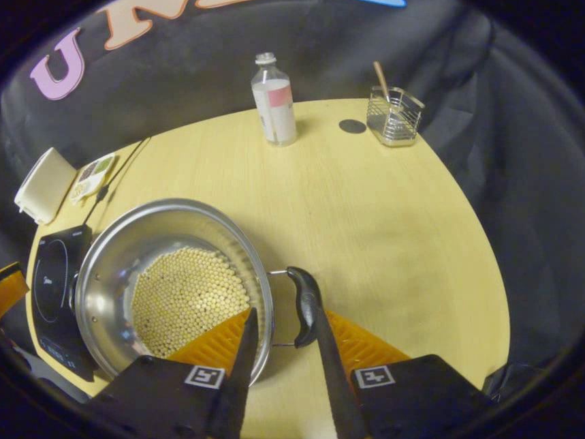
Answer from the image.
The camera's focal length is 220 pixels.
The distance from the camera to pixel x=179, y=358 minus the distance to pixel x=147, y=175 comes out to -12 in.
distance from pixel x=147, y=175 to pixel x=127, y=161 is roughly 5 in
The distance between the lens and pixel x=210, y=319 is 9 in.
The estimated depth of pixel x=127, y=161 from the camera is 16 in.
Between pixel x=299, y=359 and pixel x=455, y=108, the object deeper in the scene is pixel x=455, y=108.
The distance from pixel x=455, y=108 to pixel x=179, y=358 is 31 in.
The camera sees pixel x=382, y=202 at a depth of 12 in.
